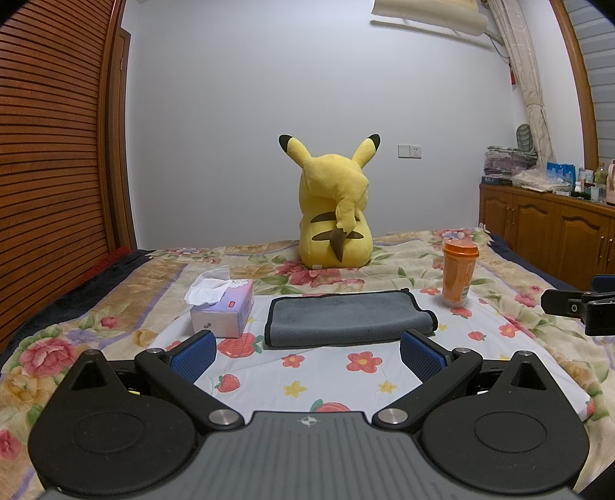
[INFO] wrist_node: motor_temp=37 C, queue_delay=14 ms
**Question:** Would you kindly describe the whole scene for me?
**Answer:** A black gripper with blue pads faces a surface covered with floral fabric, where a tissue box, a grey cloth and an orange-brown cup sit on a white printed sheet. A large yellow plush toy sits behind them with its back to the camera, against a plain pale wall. There is brown slatted panelling on the left and a wooden cabinet with various items on top on the right.

**Question:** Distance between the white flower-print cloth at column 327, row 381 and the floral blanket at column 115, row 304 please
[m] Number only.
**Answer:** 0.55

**Question:** what depth is the white flower-print cloth at column 327, row 381 at
[m] Number only.
**Answer:** 0.37

**Question:** What's the depth to the floral blanket at column 115, row 304, in m? Number only.
**Answer:** 0.58

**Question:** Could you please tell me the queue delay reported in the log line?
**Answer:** The queue delay is 14 ms.

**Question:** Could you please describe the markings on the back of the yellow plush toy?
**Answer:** It has dark brown stripes across its back.

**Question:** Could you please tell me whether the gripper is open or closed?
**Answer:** It is open.

